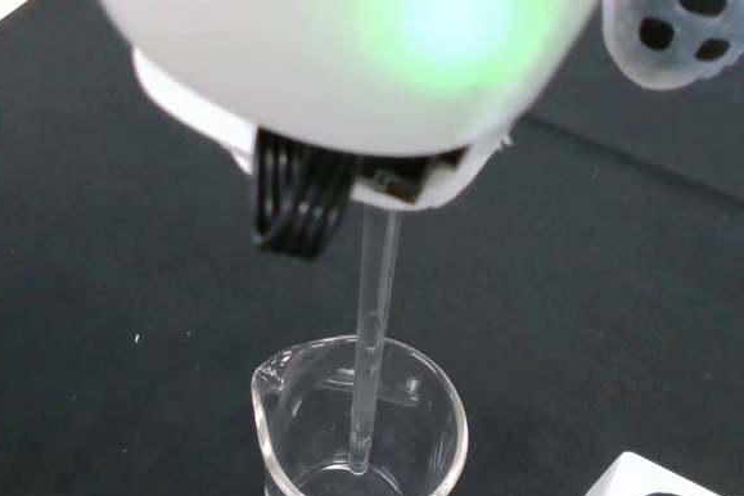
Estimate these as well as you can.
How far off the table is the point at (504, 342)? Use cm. 0.0 centimetres.
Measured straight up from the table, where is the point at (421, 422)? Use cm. 7.3 centimetres.
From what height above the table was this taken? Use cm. 32.5 centimetres.
